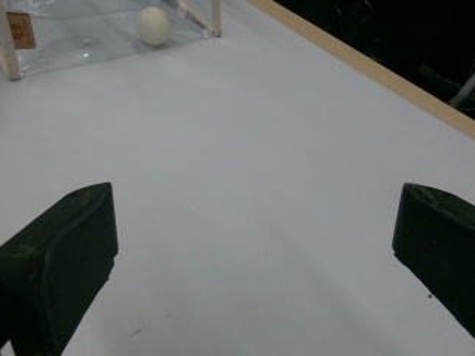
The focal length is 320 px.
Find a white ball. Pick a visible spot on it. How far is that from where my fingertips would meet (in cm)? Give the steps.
Where the fingertips would meet: at (253, 196), depth ≈ 11.2 cm
White ball: at (153, 22), depth ≈ 35.7 cm
Forward = object depth − fingertip depth = 35.7 − 11.2 = 24.5 cm
Right of the fingertips ≈ -9.2 cm
Down from the fingertips ≈ -17.9 cm
Straight-line distance = √(forward² + right² + down²) = √(24.5² + (-9.2)² + (-17.9)²) = 31.7 cm
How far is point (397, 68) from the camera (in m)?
1.609
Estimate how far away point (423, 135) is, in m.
0.336
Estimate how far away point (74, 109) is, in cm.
28.4
